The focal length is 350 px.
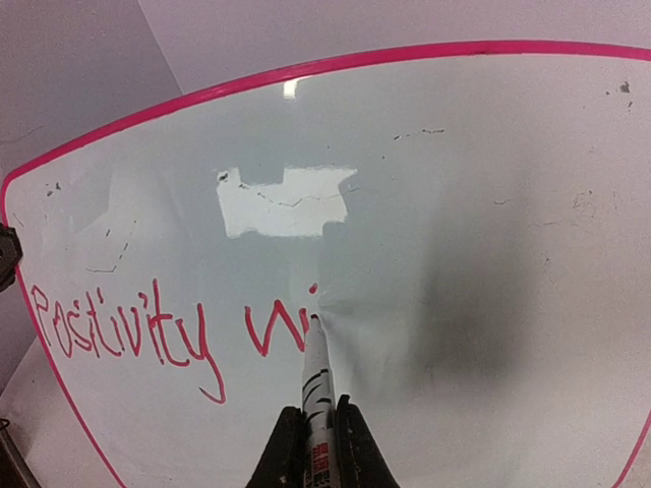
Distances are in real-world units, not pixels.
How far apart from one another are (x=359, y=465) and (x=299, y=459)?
0.013 meters

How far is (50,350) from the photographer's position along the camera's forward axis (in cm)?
20.3

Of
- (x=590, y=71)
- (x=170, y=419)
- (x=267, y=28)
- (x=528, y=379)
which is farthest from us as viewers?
(x=267, y=28)

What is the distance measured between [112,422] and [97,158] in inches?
7.48

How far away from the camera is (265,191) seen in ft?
0.474

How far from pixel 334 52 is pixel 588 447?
0.594 metres

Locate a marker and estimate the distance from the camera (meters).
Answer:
(315, 376), 0.107 meters

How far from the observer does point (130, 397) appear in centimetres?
19.4

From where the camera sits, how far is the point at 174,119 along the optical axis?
0.143 meters

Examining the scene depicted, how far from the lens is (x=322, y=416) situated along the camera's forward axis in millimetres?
83

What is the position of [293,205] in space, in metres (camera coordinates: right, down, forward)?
(-0.010, -0.016, 0.144)

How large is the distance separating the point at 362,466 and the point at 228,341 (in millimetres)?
117

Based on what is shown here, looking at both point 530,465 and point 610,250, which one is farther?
point 530,465

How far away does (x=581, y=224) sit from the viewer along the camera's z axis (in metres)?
0.123

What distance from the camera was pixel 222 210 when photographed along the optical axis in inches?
5.91

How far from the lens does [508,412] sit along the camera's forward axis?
150mm

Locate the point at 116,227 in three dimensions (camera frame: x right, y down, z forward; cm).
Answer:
(-10.5, -0.9, 16.3)

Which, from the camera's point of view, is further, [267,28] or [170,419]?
[267,28]
